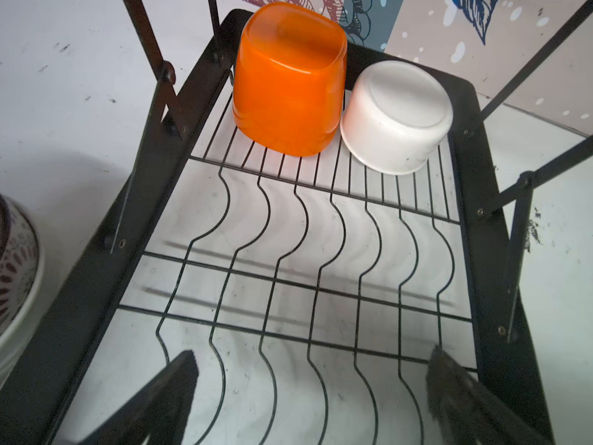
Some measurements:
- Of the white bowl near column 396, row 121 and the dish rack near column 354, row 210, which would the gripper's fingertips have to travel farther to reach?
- the white bowl
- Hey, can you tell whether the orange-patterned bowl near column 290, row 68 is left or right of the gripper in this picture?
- left
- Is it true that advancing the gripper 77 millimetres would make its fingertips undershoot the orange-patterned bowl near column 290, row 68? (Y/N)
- Y
